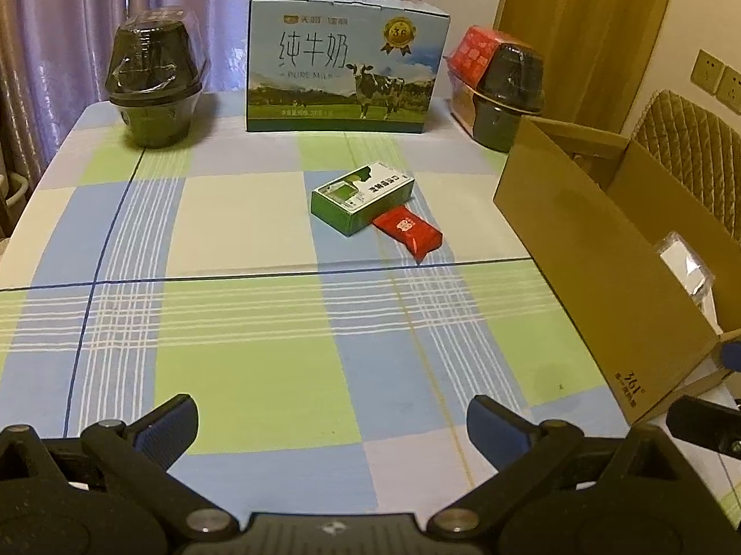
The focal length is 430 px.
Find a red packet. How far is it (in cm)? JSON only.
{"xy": [407, 232], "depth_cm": 42.7}
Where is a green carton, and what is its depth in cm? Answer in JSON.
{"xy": [361, 198], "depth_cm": 43.3}
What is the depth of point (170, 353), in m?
0.320
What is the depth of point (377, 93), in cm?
55.9
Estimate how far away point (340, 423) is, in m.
0.296
